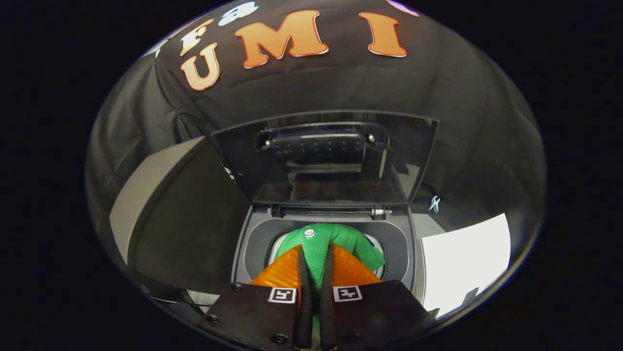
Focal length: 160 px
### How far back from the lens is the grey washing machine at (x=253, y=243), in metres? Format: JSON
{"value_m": 0.322}

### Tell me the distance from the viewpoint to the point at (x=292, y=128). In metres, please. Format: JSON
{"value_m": 0.221}

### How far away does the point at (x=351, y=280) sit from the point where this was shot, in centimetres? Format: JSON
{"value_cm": 8.3}

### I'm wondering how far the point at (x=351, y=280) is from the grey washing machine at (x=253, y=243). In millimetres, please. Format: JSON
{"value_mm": 304}

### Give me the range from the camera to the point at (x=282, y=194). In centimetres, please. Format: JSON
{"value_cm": 33.4}

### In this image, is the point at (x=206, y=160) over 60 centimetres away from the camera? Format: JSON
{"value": false}

